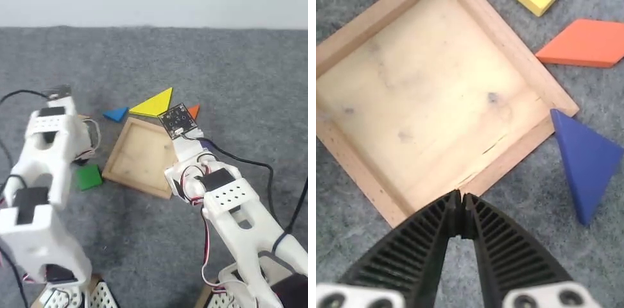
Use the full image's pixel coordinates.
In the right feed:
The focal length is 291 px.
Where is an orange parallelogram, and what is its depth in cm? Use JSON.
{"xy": [592, 44], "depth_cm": 17.5}
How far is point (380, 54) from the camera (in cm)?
17.5
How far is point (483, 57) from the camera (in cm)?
17.7
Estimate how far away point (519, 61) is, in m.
0.174
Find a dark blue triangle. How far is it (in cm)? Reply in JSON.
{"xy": [586, 160], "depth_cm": 16.4}
